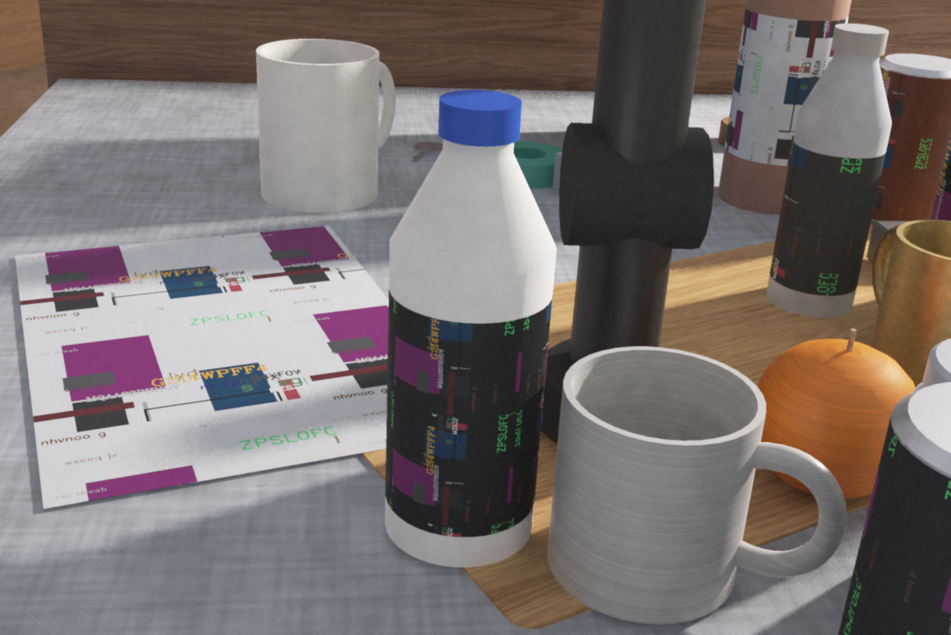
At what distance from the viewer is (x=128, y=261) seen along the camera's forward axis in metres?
0.718

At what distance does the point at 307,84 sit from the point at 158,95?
38.5 centimetres

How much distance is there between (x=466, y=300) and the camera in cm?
39.9

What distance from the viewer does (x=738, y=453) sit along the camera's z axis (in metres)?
0.401

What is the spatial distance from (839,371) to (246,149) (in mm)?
620

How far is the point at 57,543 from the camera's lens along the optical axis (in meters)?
0.453

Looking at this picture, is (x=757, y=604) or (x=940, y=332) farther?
(x=940, y=332)

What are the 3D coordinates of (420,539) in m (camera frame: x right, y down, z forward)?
(-0.022, 0.090, 0.449)

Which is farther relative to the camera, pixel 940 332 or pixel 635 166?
pixel 940 332

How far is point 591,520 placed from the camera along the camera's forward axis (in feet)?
1.368

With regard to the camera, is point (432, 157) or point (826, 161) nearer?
point (826, 161)

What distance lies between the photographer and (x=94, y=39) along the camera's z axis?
1.134 meters

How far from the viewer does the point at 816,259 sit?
0.677 metres

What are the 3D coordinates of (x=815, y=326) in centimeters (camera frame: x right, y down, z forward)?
(20.9, 0.5, 68.0)

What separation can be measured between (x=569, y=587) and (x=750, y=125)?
1.697 ft

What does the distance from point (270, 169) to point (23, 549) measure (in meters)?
0.427

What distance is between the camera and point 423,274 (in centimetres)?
40.0
